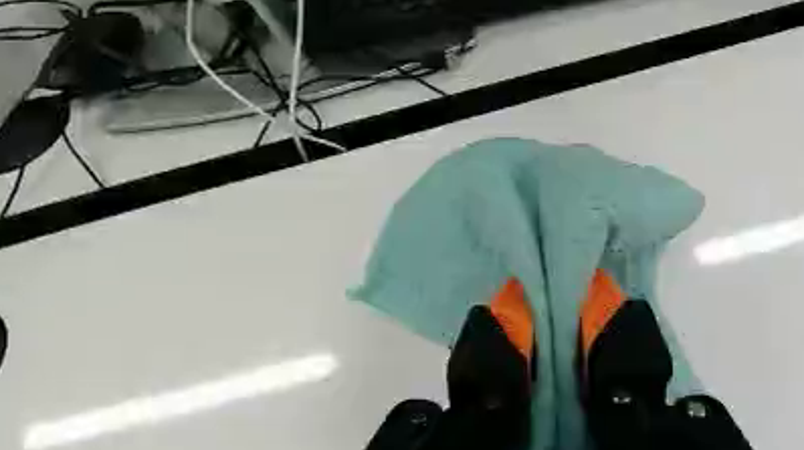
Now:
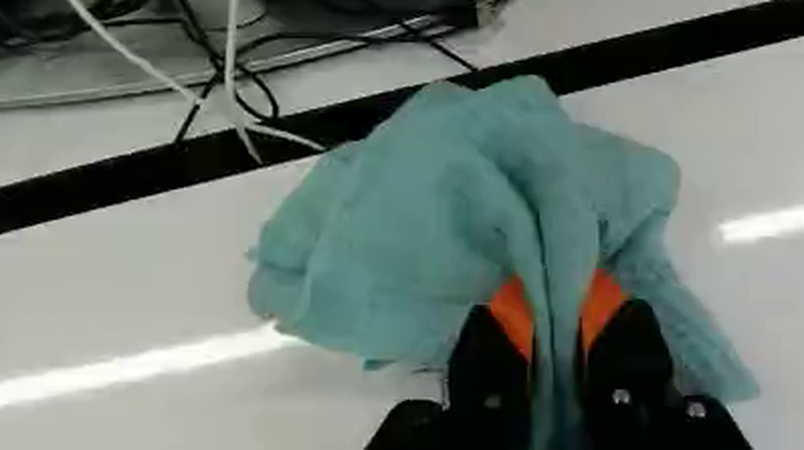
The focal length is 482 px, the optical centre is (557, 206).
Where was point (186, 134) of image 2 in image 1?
[261, 142]
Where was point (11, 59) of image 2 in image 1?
[130, 99]
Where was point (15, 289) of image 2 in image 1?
[149, 241]
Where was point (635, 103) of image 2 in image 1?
[548, 111]
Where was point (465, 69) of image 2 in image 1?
[439, 95]
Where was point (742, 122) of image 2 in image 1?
[614, 118]
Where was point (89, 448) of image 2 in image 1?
[211, 324]
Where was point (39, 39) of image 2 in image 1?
[158, 84]
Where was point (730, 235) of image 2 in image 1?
hidden
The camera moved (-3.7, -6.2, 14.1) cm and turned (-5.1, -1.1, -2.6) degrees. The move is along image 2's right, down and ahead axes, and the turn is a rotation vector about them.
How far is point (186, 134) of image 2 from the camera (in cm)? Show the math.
Same point in image 1: (261, 142)
Lens distortion: small
With the camera's turn undone = (261, 142) rotated by (5.1, 1.1, 2.6) degrees = (273, 85)
Parallax in x = 273 - 186 = 87 px
Pixels from centre = 273 - 557 = -284 px
Depth = (focal length × move right - pixels from centre × move ahead) / parallax = (482 × (-3.7) - (-284) × 14.1) / 87 = (-1783.4 - (-4004.4)) / 87 = 2221 / 87 = 25.5 cm
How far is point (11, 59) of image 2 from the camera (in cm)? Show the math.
Same point in image 1: (130, 99)
Lens distortion: too large to triangulate
Estimated depth ≈ 28.8 cm
